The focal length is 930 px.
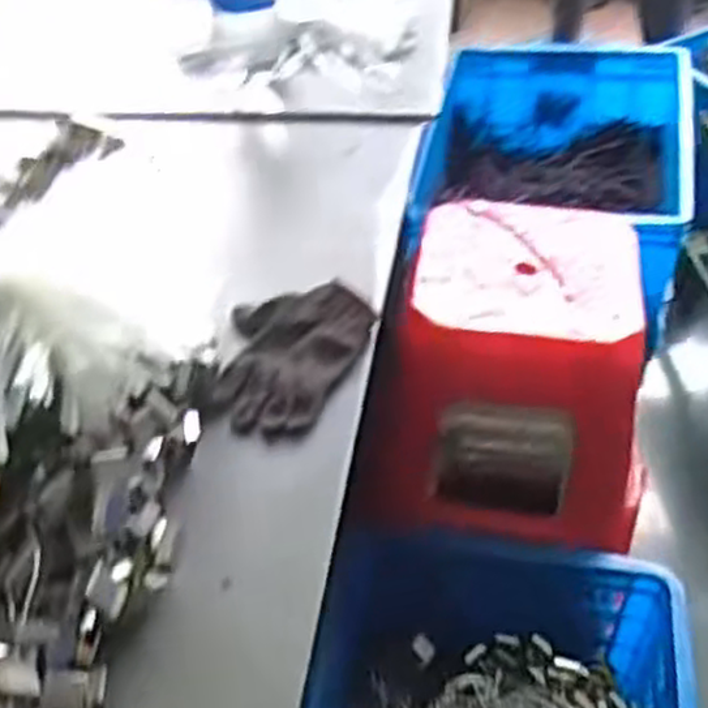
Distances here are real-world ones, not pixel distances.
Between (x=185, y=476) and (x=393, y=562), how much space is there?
52.3 centimetres

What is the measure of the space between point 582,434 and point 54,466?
0.686 meters

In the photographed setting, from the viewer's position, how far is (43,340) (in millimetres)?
627

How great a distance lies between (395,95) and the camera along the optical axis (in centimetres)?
134.6

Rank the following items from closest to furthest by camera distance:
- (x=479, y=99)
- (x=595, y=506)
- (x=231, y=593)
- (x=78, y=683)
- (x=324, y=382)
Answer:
(x=78, y=683), (x=231, y=593), (x=324, y=382), (x=595, y=506), (x=479, y=99)

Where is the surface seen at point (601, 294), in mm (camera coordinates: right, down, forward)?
(284, -67, 1112)

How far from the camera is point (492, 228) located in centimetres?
121.1

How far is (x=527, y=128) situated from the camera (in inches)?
69.79

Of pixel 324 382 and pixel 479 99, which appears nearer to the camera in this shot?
pixel 324 382

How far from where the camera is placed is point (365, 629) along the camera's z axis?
125.9 centimetres

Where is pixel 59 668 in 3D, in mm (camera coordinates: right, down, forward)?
(-199, 213, 607)

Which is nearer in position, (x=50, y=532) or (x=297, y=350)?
(x=50, y=532)

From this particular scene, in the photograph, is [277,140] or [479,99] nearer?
[277,140]

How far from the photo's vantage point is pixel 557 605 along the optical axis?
1.256 m

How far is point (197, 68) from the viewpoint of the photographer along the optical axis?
1355 millimetres

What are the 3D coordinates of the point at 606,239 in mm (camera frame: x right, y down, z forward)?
(306, -137, 1180)

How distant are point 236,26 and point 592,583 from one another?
2.803 feet

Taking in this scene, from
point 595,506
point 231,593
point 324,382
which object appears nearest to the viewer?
point 231,593

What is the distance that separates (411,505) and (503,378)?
224 mm

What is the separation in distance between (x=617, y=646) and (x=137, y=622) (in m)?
0.792

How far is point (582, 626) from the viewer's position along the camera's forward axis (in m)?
1.257

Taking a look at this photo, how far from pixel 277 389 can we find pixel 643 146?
110.7cm

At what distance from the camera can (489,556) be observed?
124.7 centimetres
